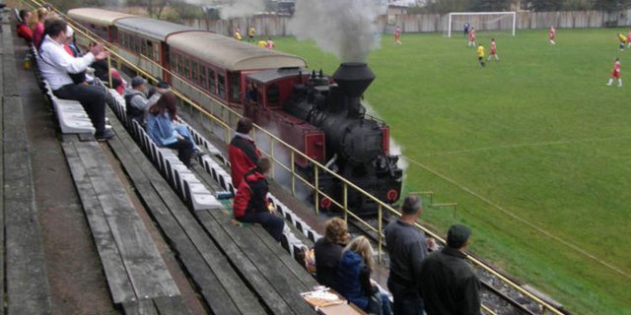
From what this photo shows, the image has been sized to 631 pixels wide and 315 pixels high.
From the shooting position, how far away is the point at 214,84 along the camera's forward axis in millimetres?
18406

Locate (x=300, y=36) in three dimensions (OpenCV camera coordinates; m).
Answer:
(-0.38, -2.99, 16.02)

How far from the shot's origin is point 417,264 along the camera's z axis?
19.1 ft

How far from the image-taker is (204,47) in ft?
64.1

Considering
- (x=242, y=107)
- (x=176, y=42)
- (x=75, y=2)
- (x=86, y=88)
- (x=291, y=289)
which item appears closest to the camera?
(x=291, y=289)

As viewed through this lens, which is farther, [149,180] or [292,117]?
[292,117]

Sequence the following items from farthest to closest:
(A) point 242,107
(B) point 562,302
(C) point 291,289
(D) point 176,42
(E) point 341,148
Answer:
(D) point 176,42
(A) point 242,107
(E) point 341,148
(B) point 562,302
(C) point 291,289

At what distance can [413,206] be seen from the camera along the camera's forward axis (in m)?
5.80

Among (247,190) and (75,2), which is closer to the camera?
(247,190)

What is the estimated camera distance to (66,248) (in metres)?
5.41

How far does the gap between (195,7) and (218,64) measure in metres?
49.1

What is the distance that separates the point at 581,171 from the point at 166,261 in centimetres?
1491

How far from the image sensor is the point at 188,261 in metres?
5.89

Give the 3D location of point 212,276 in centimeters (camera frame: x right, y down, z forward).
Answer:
(-90, 104, 568)

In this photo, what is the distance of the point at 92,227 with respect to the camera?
5727 mm

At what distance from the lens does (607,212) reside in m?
14.8

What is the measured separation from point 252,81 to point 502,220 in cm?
675

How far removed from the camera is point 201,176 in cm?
993

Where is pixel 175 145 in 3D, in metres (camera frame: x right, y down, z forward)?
(-2.00, -0.18, 9.27)

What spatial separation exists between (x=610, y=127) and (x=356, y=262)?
66.9 ft

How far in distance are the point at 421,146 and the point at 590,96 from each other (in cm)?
1248

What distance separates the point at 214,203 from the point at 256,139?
804 centimetres

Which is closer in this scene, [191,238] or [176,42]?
[191,238]
